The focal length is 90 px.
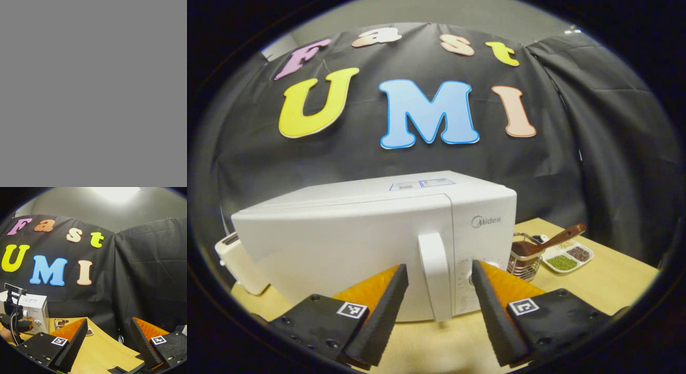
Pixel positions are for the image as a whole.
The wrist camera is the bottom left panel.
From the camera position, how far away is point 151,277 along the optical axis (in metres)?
0.655

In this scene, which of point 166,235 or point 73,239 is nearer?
point 166,235

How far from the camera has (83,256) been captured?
949mm

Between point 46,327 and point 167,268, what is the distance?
3.391ft

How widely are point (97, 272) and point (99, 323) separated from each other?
0.682 m

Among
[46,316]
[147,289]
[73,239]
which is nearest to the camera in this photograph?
[46,316]

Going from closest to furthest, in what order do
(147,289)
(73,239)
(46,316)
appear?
(46,316) → (147,289) → (73,239)

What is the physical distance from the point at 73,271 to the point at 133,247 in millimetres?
741

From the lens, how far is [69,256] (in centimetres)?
87.5

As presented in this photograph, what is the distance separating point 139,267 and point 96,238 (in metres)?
0.708

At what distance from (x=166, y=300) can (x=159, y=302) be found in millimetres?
63

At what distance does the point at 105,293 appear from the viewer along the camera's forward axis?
39.30 inches

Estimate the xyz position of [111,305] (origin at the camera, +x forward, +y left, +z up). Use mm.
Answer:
(983, -215, -346)

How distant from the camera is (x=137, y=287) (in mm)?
791

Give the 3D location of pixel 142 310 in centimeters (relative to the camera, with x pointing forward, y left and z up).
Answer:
(73.2, -49.2, -36.1)

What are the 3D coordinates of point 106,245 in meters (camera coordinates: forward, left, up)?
(1.100, -0.166, 0.551)

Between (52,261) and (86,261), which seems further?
(86,261)

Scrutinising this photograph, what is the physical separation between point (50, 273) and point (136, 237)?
1.046 metres

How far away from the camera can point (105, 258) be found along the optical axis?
106.3cm

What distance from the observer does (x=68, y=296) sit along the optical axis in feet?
2.745

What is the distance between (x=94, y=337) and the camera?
1.517ft

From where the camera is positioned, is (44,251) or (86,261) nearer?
(44,251)

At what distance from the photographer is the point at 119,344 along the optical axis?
37.9 cm
